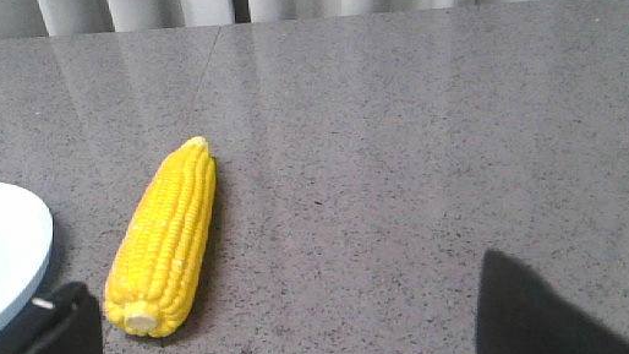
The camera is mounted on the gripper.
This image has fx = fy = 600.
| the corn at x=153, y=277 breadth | 1.9 inches. |
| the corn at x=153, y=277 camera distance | 13.0 inches. |
